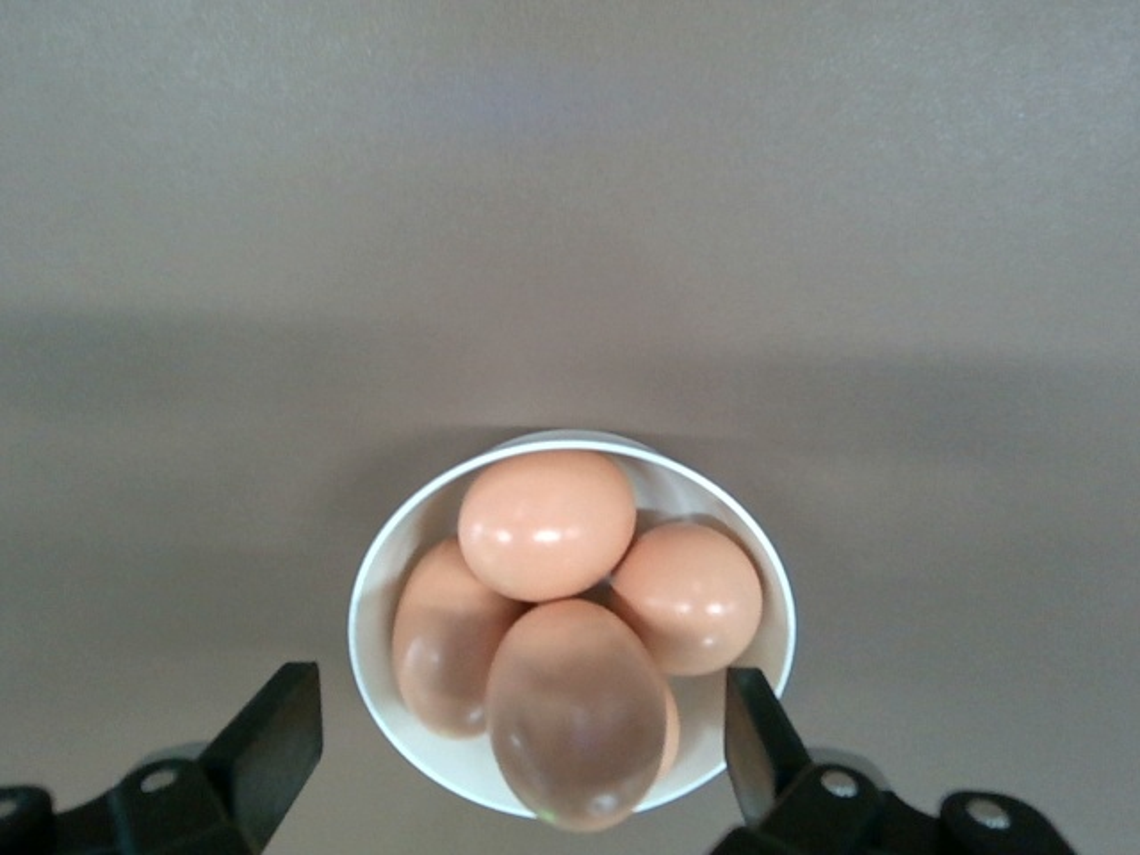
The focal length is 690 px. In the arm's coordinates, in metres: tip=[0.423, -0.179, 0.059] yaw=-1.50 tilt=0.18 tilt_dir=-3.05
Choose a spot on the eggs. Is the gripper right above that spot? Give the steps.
Eggs: at (570, 711)
Where the gripper would land: (529, 670)
Error right in the picture ≈ 0.010 m
Error up in the picture ≈ -0.005 m
Picture right, in the arm's axes = (cos(yaw), sin(yaw)) = (cos(-1.50), sin(-1.50)) = (0.071, -0.997)
Picture up, in the arm's axes = (-sin(yaw), cos(yaw)) = (0.997, 0.071)
Move = error right × picture right + error up × picture up = 0.010 × (0.071, -0.997) + (-0.005) × (0.997, 0.071) = (-0.004, -0.010) m
New position = tip + move = (0.423, -0.179) + (-0.004, -0.010) = (0.419, -0.189) m
Distance to move = √((-0.004)² + (-0.010)²) = 0.011 m
Lined up (within 0.02 m)? 0.011 < 0.02, so yes
